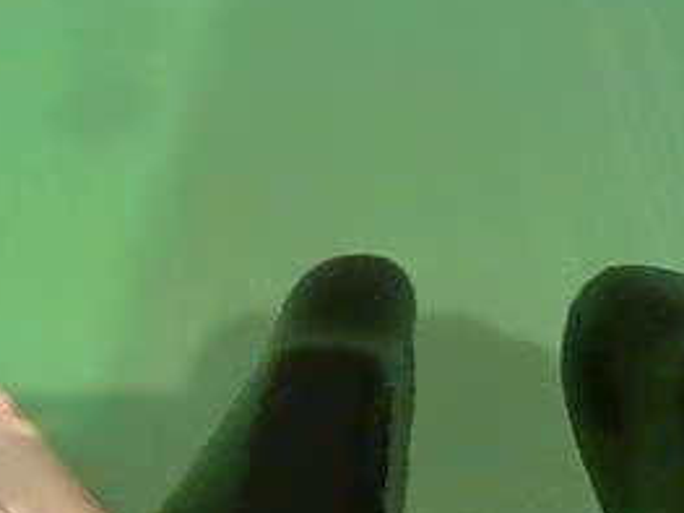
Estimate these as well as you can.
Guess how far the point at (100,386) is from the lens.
About 17.0 centimeters
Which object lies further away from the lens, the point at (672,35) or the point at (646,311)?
The point at (672,35)
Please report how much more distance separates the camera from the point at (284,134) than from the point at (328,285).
About 9.8 centimeters
